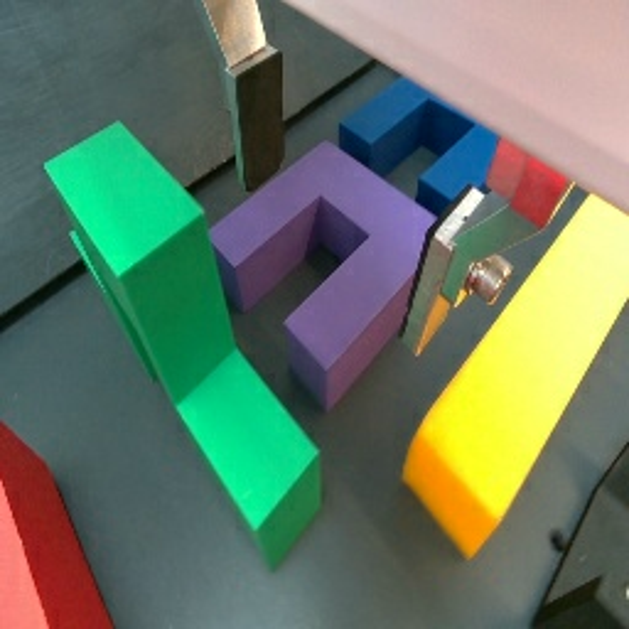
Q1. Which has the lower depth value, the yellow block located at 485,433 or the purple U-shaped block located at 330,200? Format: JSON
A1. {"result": "yellow block"}

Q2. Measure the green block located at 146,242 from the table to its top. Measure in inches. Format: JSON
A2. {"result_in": 3.9}

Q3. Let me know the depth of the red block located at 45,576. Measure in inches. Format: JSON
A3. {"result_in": 4.8}

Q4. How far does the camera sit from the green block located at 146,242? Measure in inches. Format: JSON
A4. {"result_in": 4.5}

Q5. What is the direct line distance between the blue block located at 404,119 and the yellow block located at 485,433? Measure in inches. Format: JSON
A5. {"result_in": 7.3}

